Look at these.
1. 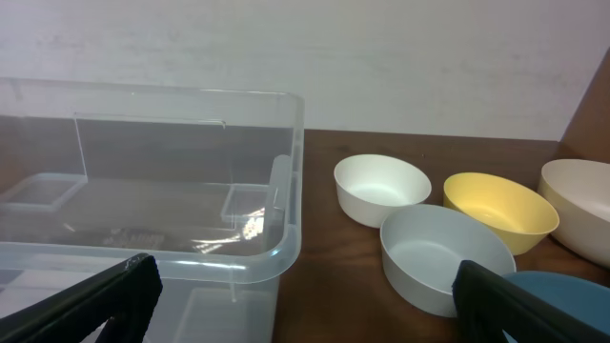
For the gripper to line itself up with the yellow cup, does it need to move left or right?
right

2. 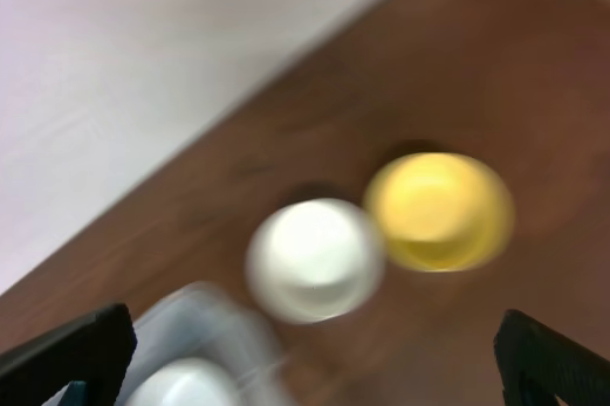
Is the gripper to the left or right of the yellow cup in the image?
left

